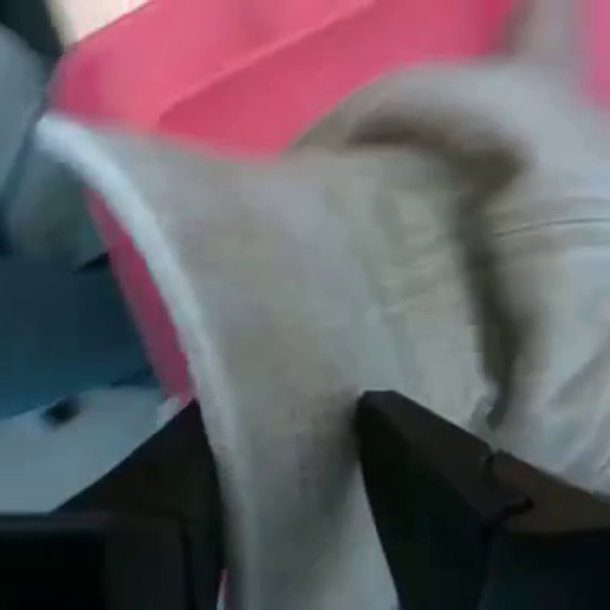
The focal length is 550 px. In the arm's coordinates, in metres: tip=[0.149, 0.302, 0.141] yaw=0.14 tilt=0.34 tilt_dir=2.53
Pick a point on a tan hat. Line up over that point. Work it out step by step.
Tan hat: pixel (282, 492)
Spot straight below the gripper: (298, 402)
Gap right in the image ≈ 0.001 m
Gap up in the image ≈ -0.006 m
Image right, in the arm's axes = (cos(yaw), sin(yaw)) = (cos(0.14), sin(0.14)) = (0.990, 0.140)
Image up, in the arm's axes = (-sin(yaw), cos(yaw)) = (-0.140, 0.990)
Move = gap right × image right + gap up × image up = 0.001 × (0.990, 0.140) + (-0.006) × (-0.140, 0.990) = (0.002, -0.006) m
New position = tip + move = (0.149, 0.302) + (0.002, -0.006) = (0.151, 0.296) m
Length of the move = √(0.002² + (-0.006)²) = 0.006 m
Lined up already (within 0.02 m)? 0.006 < 0.02, so yes
